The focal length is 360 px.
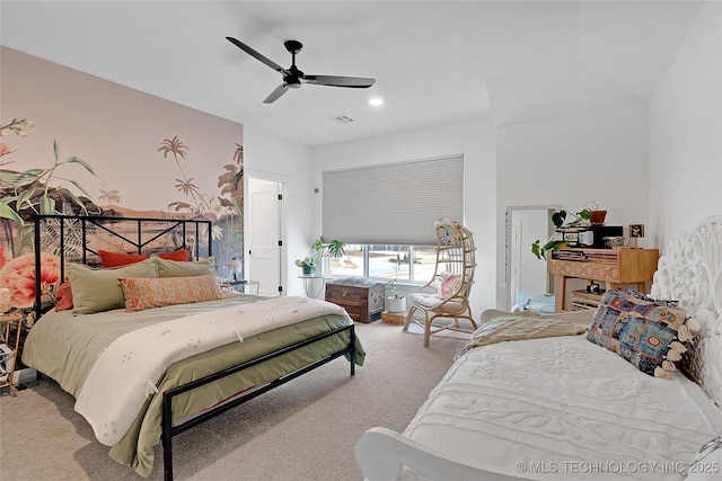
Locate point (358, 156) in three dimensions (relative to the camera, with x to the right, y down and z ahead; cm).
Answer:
(-4, -134, 565)

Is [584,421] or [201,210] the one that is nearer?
[584,421]

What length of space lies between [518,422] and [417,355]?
8.11 feet

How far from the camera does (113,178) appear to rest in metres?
3.51

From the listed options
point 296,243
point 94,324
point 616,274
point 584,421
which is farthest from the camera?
point 296,243

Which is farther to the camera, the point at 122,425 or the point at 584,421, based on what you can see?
the point at 122,425

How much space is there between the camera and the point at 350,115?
450cm

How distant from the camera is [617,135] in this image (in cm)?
346

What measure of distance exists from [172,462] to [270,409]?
0.77 meters

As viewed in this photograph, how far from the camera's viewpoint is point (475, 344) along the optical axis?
2051 mm

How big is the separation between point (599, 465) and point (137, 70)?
411cm

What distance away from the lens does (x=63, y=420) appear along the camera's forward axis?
7.57 feet

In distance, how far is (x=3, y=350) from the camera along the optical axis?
8.66 feet

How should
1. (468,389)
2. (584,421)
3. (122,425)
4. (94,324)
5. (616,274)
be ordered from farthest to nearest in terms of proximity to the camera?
(616,274) > (94,324) > (122,425) > (468,389) > (584,421)

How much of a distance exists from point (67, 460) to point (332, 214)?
4.49m

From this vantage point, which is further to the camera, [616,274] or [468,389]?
[616,274]

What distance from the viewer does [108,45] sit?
9.27 ft

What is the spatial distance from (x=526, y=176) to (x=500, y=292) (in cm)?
136

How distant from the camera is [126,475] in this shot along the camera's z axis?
5.85 feet

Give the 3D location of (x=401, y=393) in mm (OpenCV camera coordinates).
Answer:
(303, 1161, 2711)

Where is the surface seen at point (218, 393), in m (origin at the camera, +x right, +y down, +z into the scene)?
(-0.78, 0.84, 1.97)

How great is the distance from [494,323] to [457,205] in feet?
9.06

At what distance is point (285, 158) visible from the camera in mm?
5562
